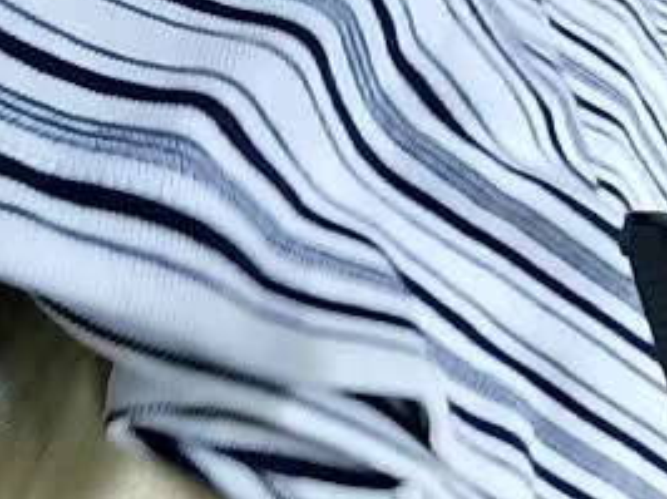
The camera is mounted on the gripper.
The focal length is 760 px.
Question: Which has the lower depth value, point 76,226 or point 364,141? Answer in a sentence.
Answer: The closer one is point 76,226.

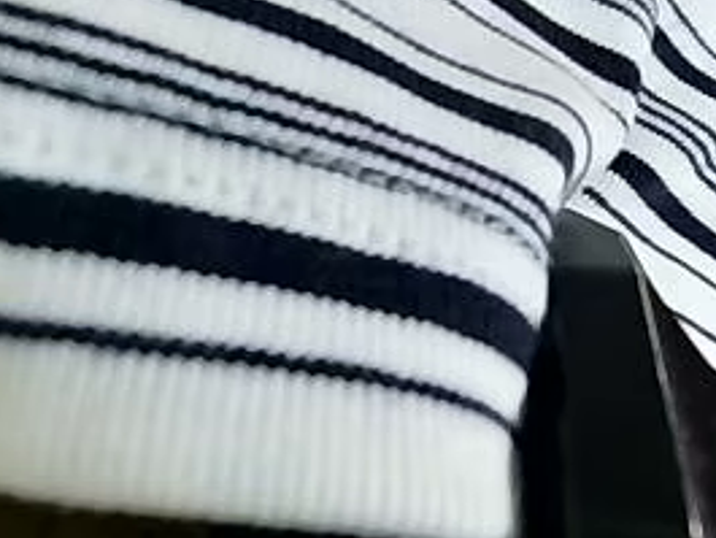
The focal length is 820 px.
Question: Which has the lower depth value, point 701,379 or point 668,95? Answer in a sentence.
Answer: The closer one is point 701,379.

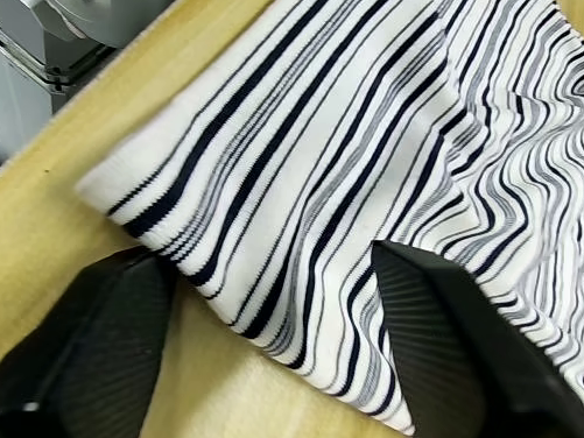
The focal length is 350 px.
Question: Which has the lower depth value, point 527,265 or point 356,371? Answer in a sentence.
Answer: The closer one is point 356,371.

